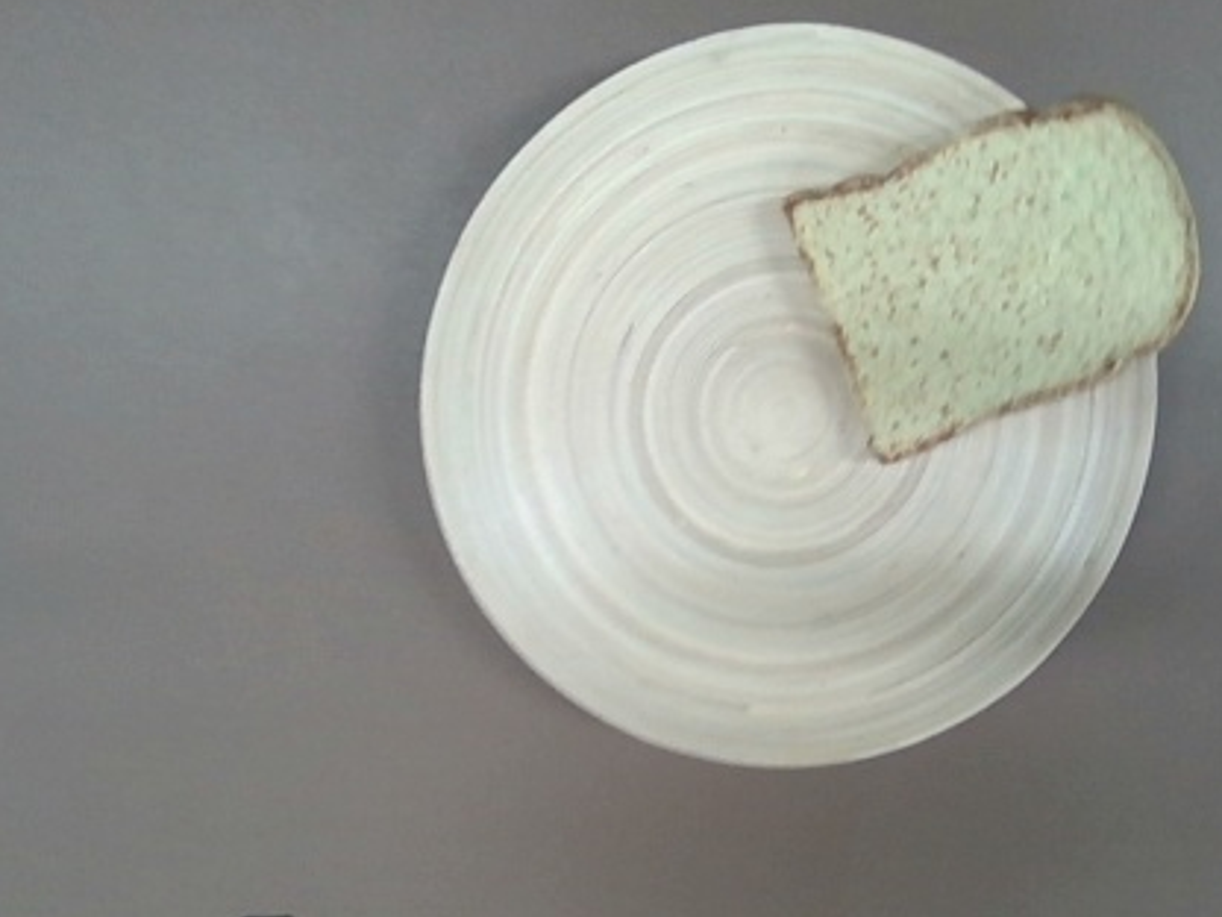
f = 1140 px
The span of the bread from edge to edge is 14.0 cm.
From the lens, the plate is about 50.2 cm away.
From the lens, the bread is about 44.6 cm away.
